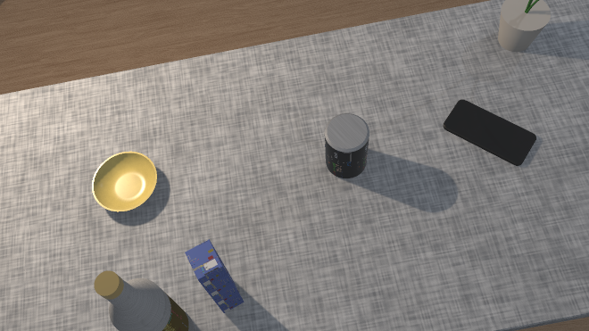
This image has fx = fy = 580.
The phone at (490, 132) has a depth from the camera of 106.0 centimeters.
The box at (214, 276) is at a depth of 79.2 centimeters.
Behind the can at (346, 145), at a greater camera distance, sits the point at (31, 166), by 14.9 centimeters.
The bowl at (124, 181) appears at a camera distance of 106.8 centimeters.
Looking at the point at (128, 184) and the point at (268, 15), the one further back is the point at (268, 15).
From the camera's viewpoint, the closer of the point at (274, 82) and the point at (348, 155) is the point at (348, 155).
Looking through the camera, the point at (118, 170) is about 107.6 centimeters away.
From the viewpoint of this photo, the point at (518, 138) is 105.1 centimeters away.
